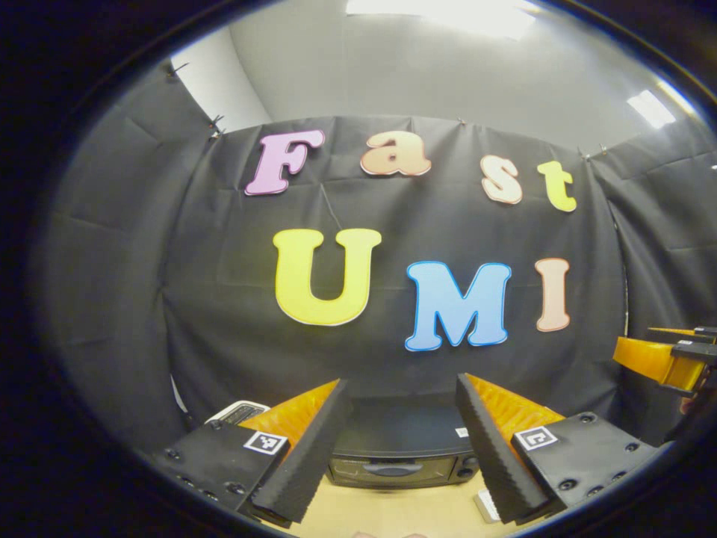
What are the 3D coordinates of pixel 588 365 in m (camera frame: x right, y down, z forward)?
(0.734, 0.367, 0.436)

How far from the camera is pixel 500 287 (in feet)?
2.159

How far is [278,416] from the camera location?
0.088 meters

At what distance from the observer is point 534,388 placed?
598 mm

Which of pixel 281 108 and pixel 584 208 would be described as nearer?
pixel 584 208

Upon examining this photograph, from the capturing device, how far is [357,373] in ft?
2.173

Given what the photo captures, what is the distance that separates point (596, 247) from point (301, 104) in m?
2.253

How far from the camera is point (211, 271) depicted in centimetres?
72.4

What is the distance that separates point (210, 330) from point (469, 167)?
3.691 feet

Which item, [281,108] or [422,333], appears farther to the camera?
[281,108]

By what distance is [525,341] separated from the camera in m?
0.629

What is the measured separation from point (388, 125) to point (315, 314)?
832 mm

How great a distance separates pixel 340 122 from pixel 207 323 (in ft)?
3.217

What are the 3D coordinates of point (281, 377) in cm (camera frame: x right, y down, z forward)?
(-26.0, 38.8, 66.9)

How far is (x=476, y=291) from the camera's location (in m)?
0.661

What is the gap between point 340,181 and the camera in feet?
2.503

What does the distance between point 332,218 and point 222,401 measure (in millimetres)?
872

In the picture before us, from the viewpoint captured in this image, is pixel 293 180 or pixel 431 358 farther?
pixel 293 180

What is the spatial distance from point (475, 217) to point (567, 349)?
2.270 ft

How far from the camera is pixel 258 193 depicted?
0.786m

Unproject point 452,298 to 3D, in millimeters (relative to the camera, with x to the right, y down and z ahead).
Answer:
(276, 100, 663)
